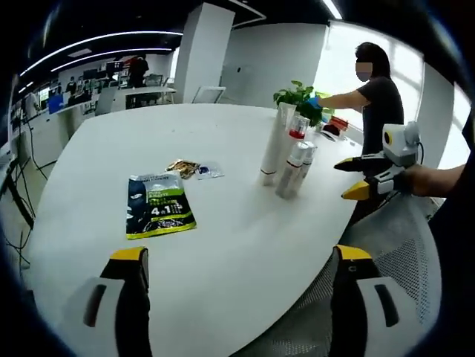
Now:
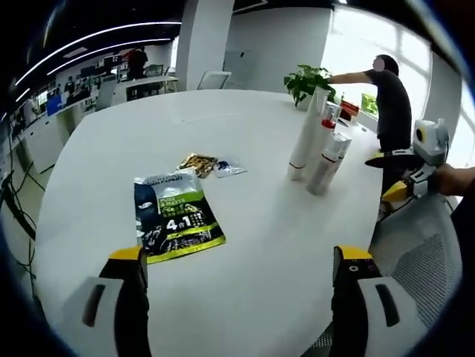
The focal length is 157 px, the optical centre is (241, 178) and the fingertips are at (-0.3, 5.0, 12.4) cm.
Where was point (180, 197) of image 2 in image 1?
[165, 191]
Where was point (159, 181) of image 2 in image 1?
[150, 179]
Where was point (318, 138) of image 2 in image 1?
[285, 147]
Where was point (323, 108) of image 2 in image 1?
[289, 120]
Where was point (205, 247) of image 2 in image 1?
[179, 229]
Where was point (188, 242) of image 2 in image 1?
[166, 224]
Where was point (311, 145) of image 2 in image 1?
[279, 153]
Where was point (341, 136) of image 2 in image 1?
[304, 144]
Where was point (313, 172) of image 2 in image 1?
[281, 177]
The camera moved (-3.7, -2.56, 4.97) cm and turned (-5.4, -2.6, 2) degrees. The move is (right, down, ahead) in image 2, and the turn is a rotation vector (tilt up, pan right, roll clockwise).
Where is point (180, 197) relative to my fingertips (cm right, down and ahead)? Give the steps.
Same point in image 1: (165, 191)
Lens distortion: small
Corrected for the turn = (165, 191) rotated by (5.4, 2.6, -2) degrees = (174, 179)
Disparity in y = 179 - 197 = -18 px
Pixels from centre = 179 - 178 = 1 px
Depth = (focal length × move down - pixels from centre × move ahead) / disparity = (157 × (-2.56) - 1 × 4.97) / (-18) = (-401.92 - 4.97) / (-18) = -406.89 / (-18) = 22.6 cm
Right of the camera ≈ -9.3 cm
Down from the camera ≈ 2.9 cm
From the fingertips = (right, down, depth) - fingertips = (-9.3, 2.9, 22.6) - (-0.3, 5.0, 12.4) = (-9.0, -2.1, 10.2) cm
Is that point where the fingertips would close? no
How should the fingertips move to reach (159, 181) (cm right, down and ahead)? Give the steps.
Same point in image 1: (150, 179)
Lens distortion: noticeable, but triangulation still works here
Corrected for the turn = (150, 179) rotated by (5.4, 2.6, -2) degrees = (159, 167)
Disparity in y = 167 - 181 = -14 px
Pixels from centre = 167 - 178 = -11 px
Depth = (focal length × move down - pixels from centre × move ahead) / disparity = (157 × (-2.56) - (-11) × 4.97) / (-14) = (-401.92 - (-54.67)) / (-14) = -347.25 / (-14) = 24.8 cm
Right of the camera ≈ -14.2 cm
Down from the camera ≈ 0.7 cm
From the fingertips = (right, down, depth) - fingertips = (-14.2, 0.7, 24.8) - (-0.3, 5.0, 12.4) = (-13.9, -4.3, 12.4) cm
Is that point where the fingertips would close? no
